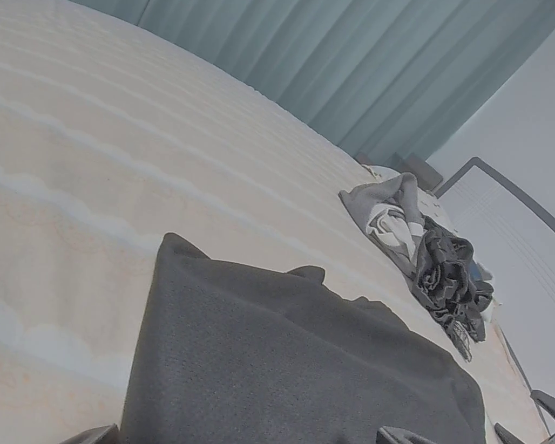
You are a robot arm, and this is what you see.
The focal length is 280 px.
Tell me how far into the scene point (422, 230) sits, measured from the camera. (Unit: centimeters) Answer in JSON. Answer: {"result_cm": 43.8}
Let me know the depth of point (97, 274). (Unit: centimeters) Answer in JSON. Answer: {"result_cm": 10.7}
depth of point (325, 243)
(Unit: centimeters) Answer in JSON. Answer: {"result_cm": 29.9}
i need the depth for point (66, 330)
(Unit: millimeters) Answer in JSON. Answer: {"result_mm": 80}
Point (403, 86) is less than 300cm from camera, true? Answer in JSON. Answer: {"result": true}
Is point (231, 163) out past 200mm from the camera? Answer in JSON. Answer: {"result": true}
